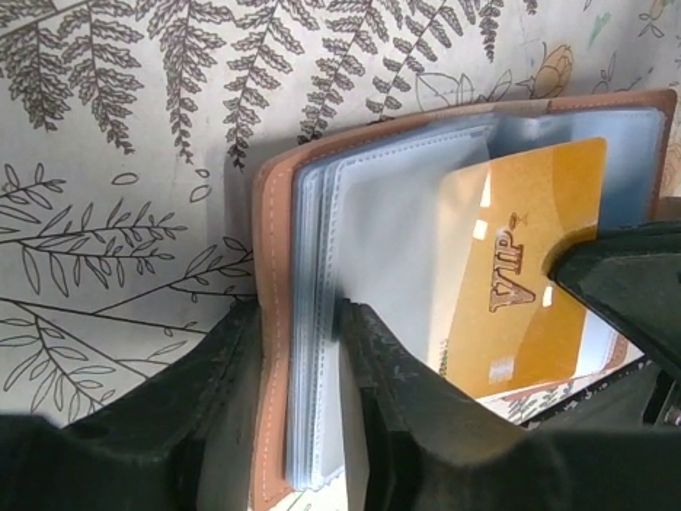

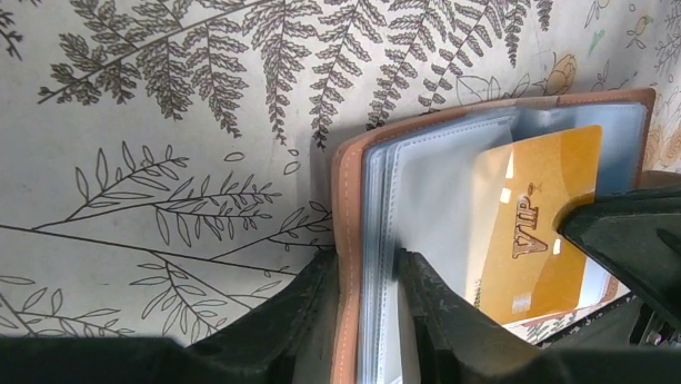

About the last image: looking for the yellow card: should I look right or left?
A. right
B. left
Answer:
A. right
